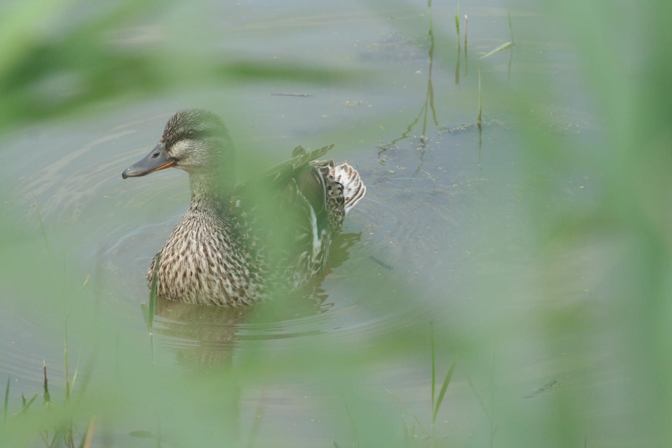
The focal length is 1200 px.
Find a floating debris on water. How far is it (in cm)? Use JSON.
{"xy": [291, 95], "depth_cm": 138.3}
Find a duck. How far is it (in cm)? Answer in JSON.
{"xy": [244, 217], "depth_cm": 108.2}
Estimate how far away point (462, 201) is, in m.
1.19
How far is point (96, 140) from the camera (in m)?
1.29
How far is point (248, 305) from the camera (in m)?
1.07
